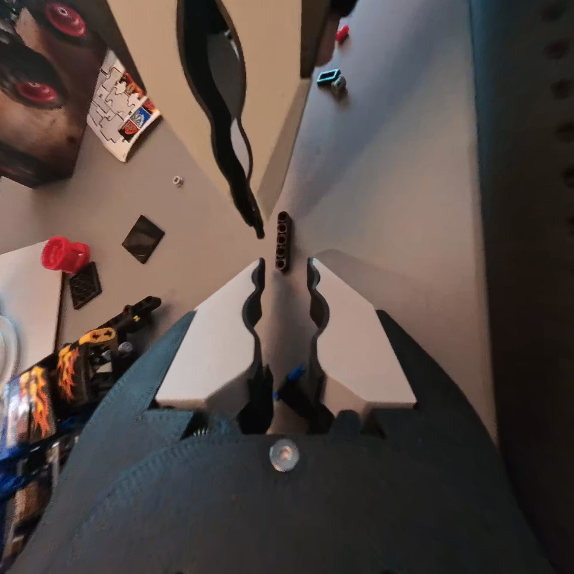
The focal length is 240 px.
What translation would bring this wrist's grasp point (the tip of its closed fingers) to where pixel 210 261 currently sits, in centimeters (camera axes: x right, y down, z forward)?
(-5.7, -0.4, 2.9)

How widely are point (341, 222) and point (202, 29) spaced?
0.349 ft

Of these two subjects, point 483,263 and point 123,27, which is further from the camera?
point 483,263

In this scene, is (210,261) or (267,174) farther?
(210,261)

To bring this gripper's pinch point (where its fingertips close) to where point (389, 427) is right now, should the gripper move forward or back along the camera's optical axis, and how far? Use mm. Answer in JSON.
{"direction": "back", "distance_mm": 94}

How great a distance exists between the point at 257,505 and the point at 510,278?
5.35 inches

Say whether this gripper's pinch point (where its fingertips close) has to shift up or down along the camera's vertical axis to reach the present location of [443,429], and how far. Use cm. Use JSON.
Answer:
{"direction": "down", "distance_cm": 4.9}

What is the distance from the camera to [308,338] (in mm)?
147

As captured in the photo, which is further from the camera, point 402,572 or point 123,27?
point 123,27

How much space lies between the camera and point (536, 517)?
0.311 ft

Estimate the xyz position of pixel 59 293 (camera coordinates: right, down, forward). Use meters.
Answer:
(-0.212, 0.006, 0.225)

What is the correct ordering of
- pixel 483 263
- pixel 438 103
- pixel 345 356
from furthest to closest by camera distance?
pixel 438 103
pixel 483 263
pixel 345 356

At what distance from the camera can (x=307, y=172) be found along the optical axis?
16.8 centimetres

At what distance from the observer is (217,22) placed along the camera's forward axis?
0.286ft

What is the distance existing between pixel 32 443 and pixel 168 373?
4.33 inches

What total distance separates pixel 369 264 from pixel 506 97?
0.347 feet

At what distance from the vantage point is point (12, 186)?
0.961 feet

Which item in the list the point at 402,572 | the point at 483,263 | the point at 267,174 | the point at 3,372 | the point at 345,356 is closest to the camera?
the point at 402,572

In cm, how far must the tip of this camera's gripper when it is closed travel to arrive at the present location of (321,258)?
2.2

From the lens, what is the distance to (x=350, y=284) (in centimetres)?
14.5

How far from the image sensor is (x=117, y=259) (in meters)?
0.21

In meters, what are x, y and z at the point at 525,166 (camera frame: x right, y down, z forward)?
(0.111, -0.056, 0.112)

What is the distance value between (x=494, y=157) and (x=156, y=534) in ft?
0.61

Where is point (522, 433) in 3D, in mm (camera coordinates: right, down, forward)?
(99, 62, 102)

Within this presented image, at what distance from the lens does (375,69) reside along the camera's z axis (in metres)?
0.16

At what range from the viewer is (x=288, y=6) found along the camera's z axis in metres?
0.07

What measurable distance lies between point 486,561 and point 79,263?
290 mm
